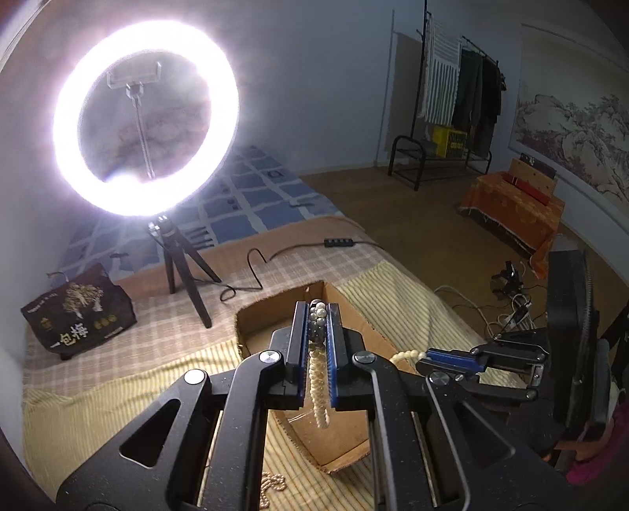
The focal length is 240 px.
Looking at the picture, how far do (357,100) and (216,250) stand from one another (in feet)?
5.631

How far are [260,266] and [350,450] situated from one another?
0.396m

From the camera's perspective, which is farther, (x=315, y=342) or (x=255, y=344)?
(x=255, y=344)

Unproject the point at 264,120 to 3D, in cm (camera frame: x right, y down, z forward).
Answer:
(-34.3, -86.4, 145.4)

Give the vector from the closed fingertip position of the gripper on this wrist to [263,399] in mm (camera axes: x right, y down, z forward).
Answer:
(-16, 13, -66)

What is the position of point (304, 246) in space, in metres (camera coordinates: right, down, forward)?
(-0.026, -0.005, 0.576)

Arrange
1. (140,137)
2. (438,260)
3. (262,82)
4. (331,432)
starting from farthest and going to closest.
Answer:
(262,82) → (438,260) → (331,432) → (140,137)

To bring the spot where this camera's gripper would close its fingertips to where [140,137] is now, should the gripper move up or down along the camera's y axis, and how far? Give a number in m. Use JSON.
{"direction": "up", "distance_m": 0.174}

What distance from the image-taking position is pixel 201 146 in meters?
0.279

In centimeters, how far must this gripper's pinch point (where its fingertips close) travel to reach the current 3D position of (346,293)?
33.9

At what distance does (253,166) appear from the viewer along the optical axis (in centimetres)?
109.4

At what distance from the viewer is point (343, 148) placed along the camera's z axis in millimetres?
1880

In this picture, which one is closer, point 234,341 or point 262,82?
point 234,341

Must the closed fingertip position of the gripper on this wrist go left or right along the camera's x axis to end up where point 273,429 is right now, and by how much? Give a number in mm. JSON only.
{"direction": "left", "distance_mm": 56}

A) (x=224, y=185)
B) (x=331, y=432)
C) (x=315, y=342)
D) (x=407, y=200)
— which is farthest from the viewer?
(x=407, y=200)

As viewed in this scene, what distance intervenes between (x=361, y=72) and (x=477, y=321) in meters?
1.843

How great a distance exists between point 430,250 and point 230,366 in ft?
3.654

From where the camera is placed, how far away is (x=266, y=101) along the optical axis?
1.377 meters

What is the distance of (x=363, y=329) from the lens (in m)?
0.345

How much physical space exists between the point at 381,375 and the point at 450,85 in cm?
224.1

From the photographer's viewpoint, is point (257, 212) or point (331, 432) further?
point (257, 212)

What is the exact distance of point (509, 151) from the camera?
2147 mm

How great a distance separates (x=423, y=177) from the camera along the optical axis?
1973 mm

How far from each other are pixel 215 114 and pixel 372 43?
1916 mm

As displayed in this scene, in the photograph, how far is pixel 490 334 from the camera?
0.720 metres

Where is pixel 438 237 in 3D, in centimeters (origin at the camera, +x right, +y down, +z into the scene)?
(69.8, -6.0, 125.1)

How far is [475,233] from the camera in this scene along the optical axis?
1307 millimetres
